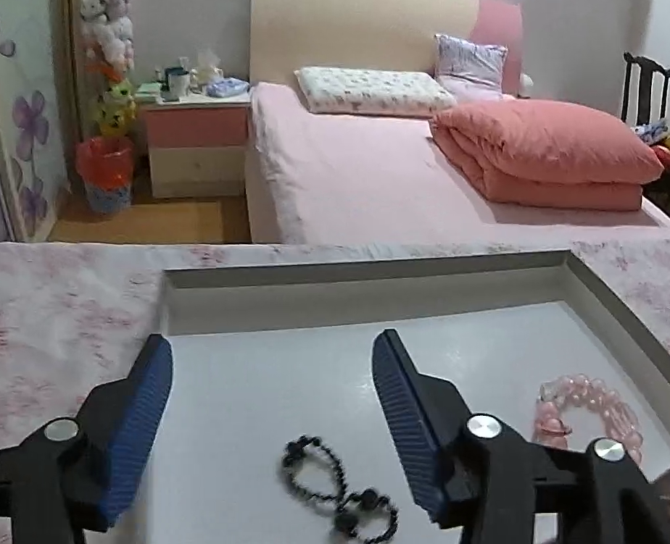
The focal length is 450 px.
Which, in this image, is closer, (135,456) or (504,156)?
(135,456)

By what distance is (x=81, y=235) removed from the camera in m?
1.61

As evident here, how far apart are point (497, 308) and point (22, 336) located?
341 millimetres

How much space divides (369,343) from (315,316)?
1.60 inches

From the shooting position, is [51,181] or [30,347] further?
[51,181]

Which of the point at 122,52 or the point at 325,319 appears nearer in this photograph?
the point at 325,319

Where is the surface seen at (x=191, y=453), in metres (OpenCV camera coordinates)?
(-0.069, 0.093, 0.204)

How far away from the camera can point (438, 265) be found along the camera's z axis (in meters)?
0.32

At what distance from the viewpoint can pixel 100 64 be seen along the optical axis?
1619mm

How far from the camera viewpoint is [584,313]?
32.9 centimetres

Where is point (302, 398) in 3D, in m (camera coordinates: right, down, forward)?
(-0.017, 0.071, 0.245)

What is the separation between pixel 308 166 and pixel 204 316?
1051mm

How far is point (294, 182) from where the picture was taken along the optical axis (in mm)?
1191

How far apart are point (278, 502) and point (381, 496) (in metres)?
0.05

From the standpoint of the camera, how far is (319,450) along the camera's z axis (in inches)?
8.50

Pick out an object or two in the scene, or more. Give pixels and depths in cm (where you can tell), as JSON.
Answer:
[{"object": "white tray", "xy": [347, 280], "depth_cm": 30.5}, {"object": "bed", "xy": [420, 186], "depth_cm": 125.7}, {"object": "black bead bracelet", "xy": [336, 494]}]

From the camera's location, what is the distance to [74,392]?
21.8cm

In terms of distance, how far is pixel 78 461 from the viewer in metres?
0.07
